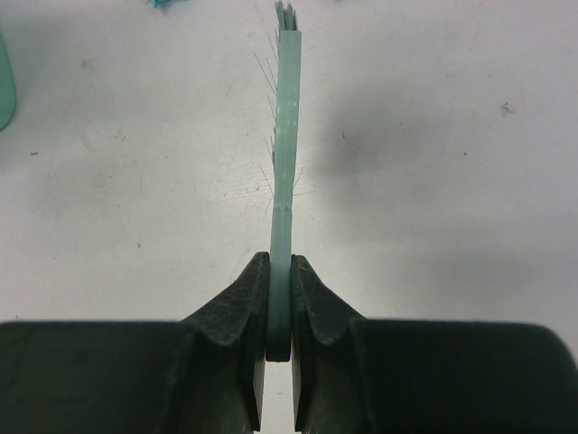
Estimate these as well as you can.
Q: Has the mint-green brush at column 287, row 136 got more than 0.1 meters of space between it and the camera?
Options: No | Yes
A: Yes
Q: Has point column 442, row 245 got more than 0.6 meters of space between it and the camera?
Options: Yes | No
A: No
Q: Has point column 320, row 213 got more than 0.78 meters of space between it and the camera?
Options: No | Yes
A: No
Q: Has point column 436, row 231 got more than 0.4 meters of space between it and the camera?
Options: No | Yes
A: No
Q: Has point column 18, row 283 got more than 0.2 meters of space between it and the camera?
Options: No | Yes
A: Yes
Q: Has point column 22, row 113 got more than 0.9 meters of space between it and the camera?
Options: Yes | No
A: No
